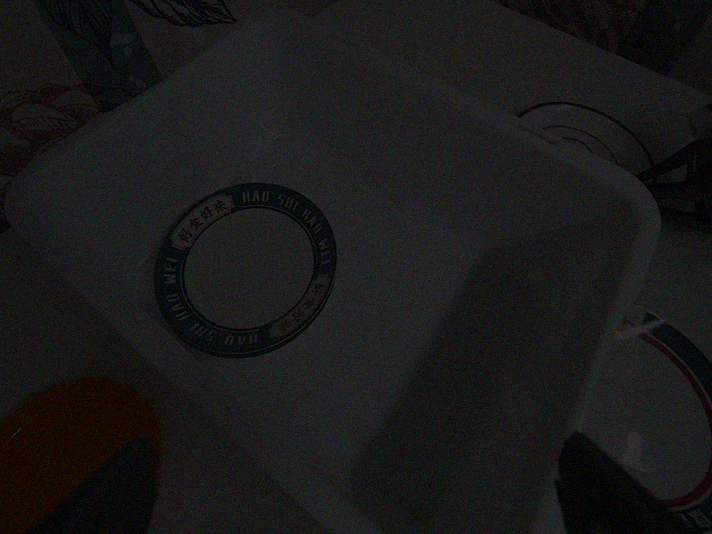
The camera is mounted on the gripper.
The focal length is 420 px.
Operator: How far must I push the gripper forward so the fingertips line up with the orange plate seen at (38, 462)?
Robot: 0.159 metres.
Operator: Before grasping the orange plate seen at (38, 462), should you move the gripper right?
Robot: No.
